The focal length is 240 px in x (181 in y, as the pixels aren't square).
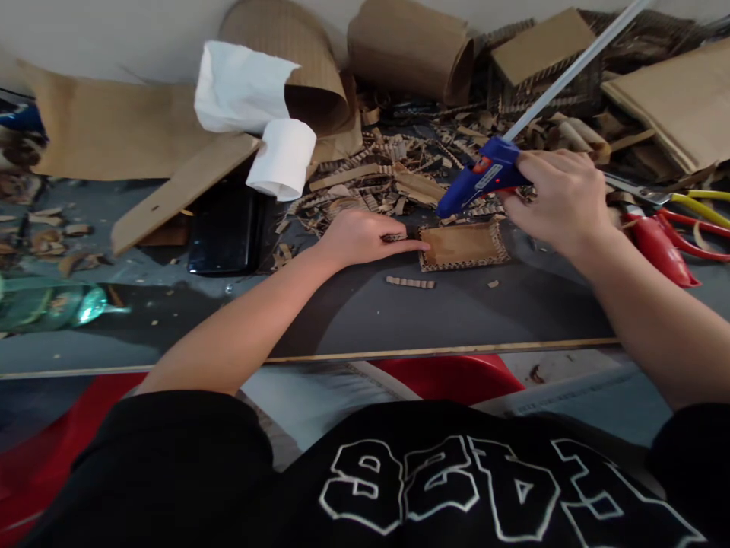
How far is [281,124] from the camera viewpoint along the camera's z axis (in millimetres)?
325

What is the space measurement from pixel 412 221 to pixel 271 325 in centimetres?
23.6

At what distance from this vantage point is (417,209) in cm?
31.5

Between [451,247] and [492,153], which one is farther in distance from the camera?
[451,247]

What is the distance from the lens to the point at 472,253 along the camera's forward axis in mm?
273

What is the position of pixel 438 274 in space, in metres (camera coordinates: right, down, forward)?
(0.092, 0.001, 0.282)

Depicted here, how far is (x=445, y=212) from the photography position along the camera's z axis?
248 mm

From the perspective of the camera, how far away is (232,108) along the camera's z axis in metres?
0.324

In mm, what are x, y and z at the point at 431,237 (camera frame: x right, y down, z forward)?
(85, -62, 292)

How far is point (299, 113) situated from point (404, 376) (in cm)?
67.7

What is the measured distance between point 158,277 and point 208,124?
0.924ft

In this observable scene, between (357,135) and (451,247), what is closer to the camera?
(451,247)

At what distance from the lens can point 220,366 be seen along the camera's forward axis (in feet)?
0.809

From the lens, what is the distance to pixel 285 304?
0.277 meters

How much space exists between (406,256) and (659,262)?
0.924 feet

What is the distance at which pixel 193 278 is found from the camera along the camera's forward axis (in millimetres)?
360

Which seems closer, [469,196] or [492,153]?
[492,153]

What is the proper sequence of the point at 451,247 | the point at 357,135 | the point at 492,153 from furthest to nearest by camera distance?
the point at 357,135
the point at 451,247
the point at 492,153

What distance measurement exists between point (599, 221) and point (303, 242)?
0.325 m

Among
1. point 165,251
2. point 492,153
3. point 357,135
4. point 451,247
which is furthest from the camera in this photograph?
point 165,251

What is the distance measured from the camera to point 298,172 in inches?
12.86

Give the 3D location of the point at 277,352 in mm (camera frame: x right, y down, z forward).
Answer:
(-102, 125, 302)

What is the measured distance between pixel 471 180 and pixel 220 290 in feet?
1.149
